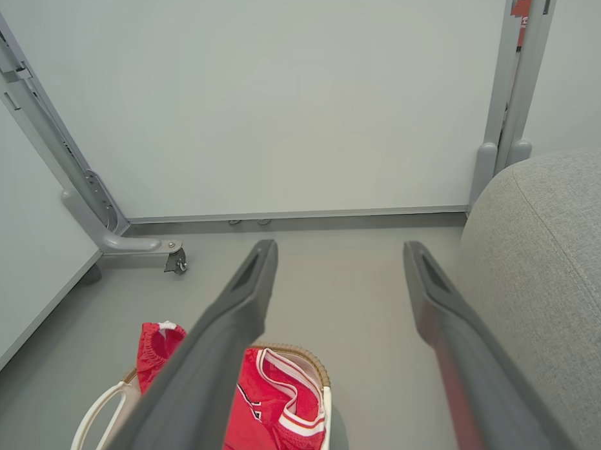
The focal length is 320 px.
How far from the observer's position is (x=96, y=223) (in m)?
0.807

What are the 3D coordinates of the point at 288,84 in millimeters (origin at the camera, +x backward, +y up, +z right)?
(-636, 281, -23)

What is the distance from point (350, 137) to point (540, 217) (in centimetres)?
43.7

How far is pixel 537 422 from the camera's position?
51 millimetres

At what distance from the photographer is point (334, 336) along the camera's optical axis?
0.614 meters

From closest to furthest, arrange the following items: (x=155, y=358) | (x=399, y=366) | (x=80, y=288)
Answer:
(x=155, y=358) < (x=399, y=366) < (x=80, y=288)

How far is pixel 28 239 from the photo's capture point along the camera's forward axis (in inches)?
26.62

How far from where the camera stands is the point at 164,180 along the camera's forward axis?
842 millimetres

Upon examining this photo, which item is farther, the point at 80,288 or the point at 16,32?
the point at 80,288

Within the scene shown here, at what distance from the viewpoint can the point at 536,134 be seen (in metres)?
0.604

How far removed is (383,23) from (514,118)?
12.65 inches

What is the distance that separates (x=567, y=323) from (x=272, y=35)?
0.617 metres

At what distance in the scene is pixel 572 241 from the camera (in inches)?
10.48

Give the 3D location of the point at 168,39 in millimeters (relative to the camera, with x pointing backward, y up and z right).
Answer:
(-623, 357, -253)

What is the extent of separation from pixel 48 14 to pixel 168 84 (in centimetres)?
25.0

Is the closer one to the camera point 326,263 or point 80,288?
point 326,263

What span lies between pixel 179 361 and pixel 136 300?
2.743 ft

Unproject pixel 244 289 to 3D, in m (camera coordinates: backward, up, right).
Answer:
(-0.089, -0.018, -0.015)

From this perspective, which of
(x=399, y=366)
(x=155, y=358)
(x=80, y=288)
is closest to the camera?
(x=155, y=358)

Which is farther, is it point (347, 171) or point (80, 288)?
point (80, 288)

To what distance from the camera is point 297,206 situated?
0.818m

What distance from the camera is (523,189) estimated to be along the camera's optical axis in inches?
13.84

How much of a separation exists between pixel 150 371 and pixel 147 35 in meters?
0.599
